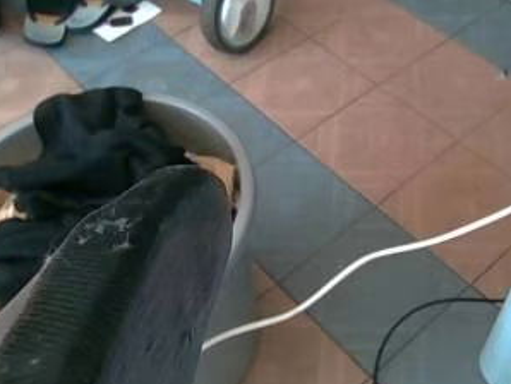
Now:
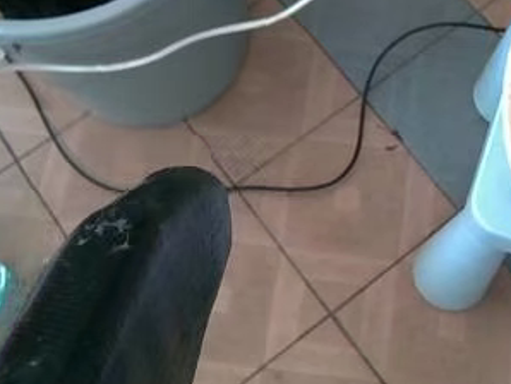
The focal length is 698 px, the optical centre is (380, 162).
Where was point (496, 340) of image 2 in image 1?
out of view
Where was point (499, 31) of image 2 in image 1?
[496, 302]
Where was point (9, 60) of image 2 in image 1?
hidden
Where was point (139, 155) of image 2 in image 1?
out of view
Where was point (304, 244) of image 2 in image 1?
out of view
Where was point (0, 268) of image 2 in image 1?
out of view
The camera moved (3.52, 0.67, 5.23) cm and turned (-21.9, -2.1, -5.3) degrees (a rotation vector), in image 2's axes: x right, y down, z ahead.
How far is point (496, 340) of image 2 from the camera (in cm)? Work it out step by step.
In image 1: out of view, so can't triangulate
Estimated depth ≈ 76.5 cm
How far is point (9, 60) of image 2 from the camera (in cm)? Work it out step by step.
In image 1: hidden, so can't triangulate
Estimated depth ≈ 59.3 cm
